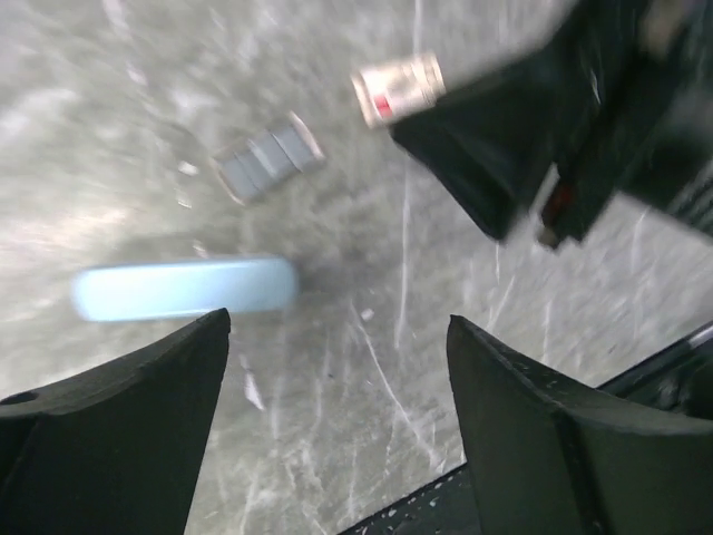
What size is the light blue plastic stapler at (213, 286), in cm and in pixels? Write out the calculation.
Real size ≈ 10.7 cm
Endpoints: (72, 297), (298, 280)
Size in the image = √((298 − 72)² + (297 − 280)²) = 227 px
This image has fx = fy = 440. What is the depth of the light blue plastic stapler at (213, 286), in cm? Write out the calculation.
Distance = focal length × real size ÷ size in the image = 440 × 10.7 ÷ 227 = 20.7 cm
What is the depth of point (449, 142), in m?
0.182
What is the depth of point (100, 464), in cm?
7.6
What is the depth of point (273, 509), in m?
0.277
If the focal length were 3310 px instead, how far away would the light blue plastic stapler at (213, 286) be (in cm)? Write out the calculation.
Distance = focal length × real size ÷ size in the image = 3310 × 10.7 ÷ 227 = 156.0 cm
